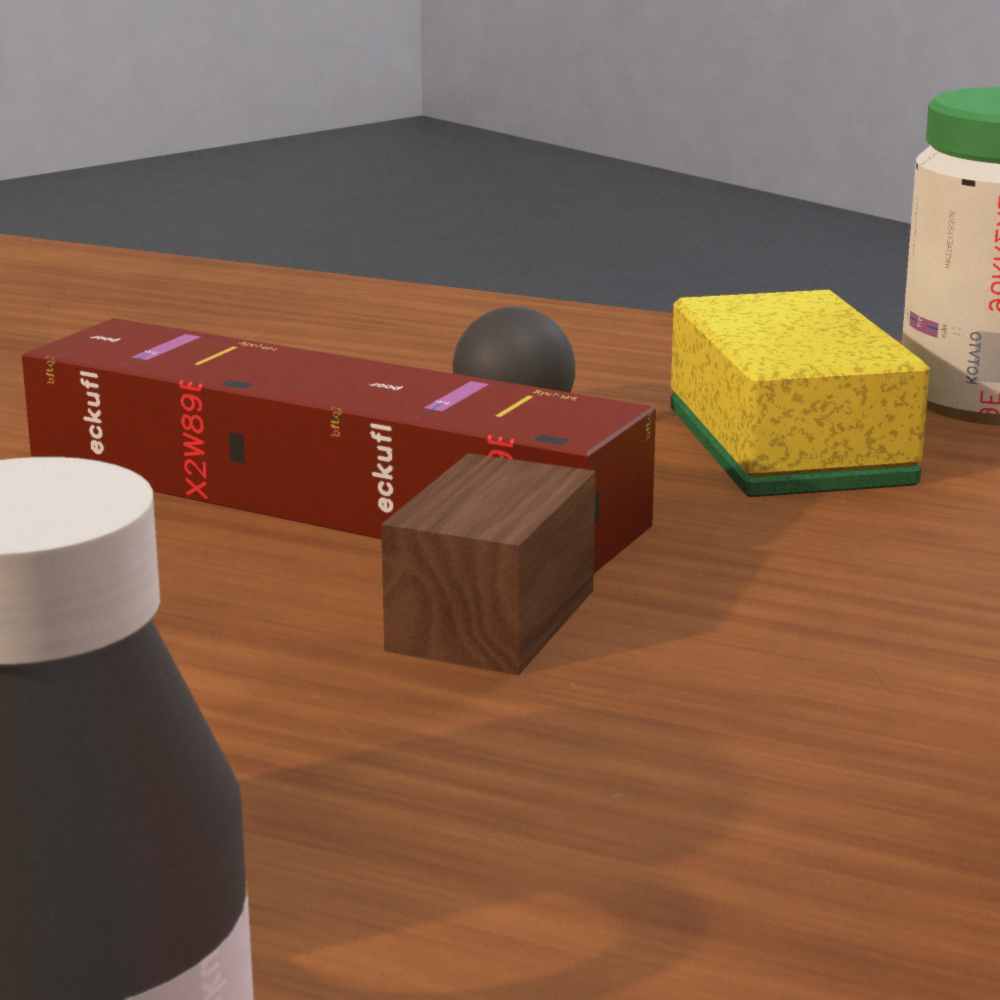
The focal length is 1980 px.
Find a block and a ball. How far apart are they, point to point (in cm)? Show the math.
Block: at (488, 562), depth: about 46.9 cm
Ball: at (516, 350), depth: about 61.9 cm
Gap across the image: about 6.2 cm
Depth gap = 61.9 - 46.9 = 15.0 cm
Straight-line distance = sqrt(gap across the image^2 + depth gap^2) = sqrt(6.2^2 + 15.0^2) = 16.2 cm
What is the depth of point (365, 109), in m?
4.439
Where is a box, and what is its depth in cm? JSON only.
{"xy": [318, 427], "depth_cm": 55.3}
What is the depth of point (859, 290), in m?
3.140
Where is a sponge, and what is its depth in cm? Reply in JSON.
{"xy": [798, 393], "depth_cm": 57.6}
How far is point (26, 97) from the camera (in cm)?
388.9
